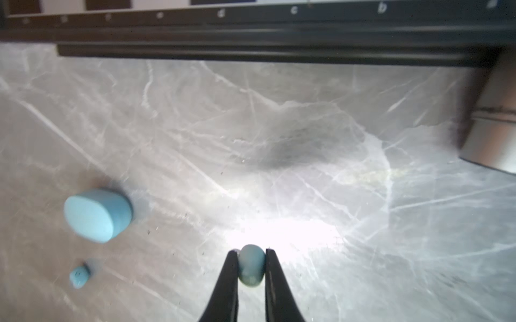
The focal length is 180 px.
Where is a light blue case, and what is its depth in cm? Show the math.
Location: (97, 210)
Edge pixels: (69, 225), (130, 205)
Size in pixels = sqrt((130 - 69)**2 + (225 - 205)**2) = 64 px
True size ~ 6.0 cm
Depth = focal length * true size / size in pixels = 180 * 6.0 / 64 = 16.9 cm
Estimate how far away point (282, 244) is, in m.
0.150
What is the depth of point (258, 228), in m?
0.152
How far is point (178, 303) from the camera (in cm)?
19.6
